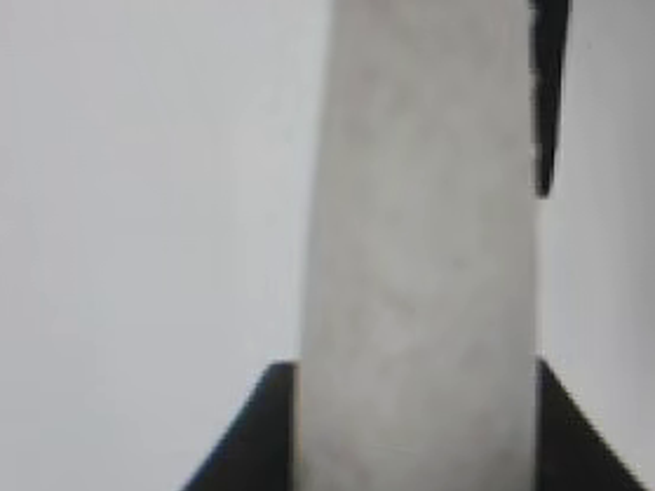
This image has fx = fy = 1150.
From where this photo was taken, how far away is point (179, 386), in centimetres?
27.4 centimetres
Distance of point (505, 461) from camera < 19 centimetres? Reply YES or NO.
YES
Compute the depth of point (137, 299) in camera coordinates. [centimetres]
26.4 centimetres
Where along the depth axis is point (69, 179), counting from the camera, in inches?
9.9 inches
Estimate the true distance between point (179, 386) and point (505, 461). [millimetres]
195 millimetres
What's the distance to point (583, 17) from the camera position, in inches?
8.5 inches
